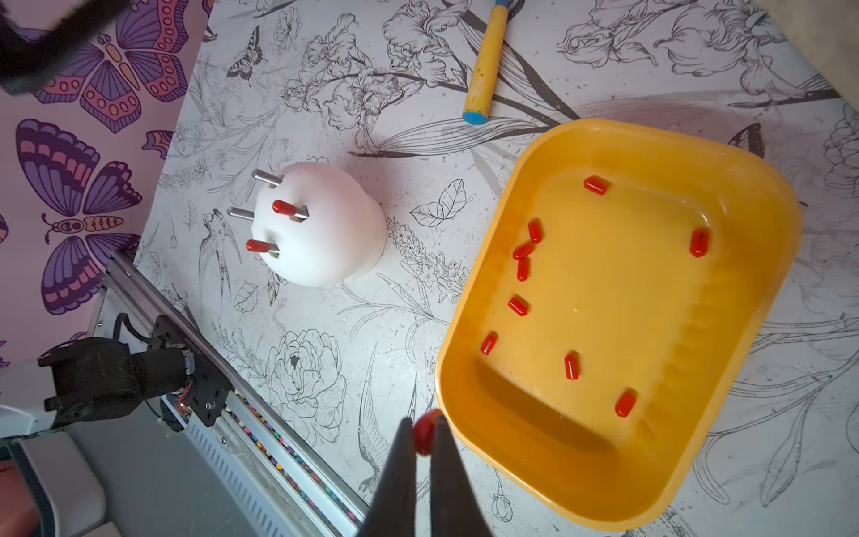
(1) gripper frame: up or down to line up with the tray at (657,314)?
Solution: down
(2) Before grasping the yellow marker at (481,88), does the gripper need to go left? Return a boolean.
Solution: false
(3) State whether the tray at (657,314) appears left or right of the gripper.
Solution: right
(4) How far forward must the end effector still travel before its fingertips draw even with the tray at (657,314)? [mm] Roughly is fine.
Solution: 138
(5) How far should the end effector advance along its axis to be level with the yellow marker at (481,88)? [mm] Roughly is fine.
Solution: 268
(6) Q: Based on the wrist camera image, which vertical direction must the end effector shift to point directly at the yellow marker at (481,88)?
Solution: up
